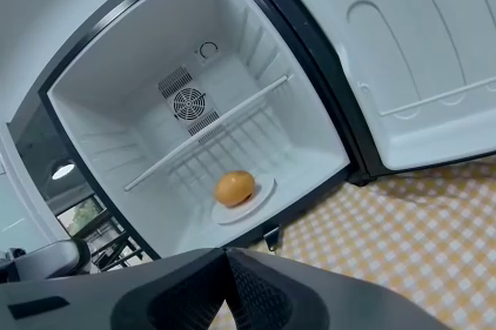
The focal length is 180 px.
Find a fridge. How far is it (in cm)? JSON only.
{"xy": [354, 25], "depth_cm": 14.6}
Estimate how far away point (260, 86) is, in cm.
42.4
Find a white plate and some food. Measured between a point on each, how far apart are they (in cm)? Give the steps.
White plate: pixel (222, 215), depth ≈ 36.2 cm
Food: pixel (236, 186), depth ≈ 33.9 cm
Difference in the image plane ≈ 7.1 cm
Depth difference = 36.2 - 33.9 = 2.3 cm
Total distance = √(difference in the image plane² + depth difference²) = √(7.1² + 2.3²) = 7.5 cm
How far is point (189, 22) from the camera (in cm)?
32.4
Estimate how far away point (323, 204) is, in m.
0.298
